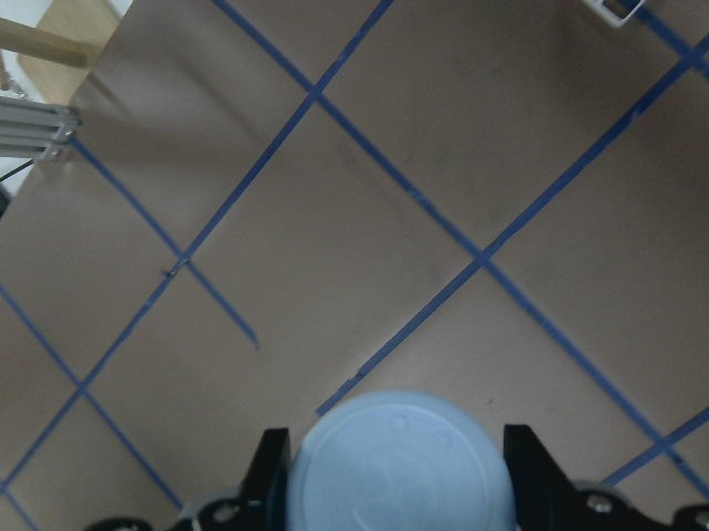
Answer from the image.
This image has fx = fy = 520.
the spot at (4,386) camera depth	72.9 centimeters.
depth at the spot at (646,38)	43.3 centimeters.
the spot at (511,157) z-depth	48.1 centimeters.
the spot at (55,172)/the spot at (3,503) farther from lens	The spot at (3,503).
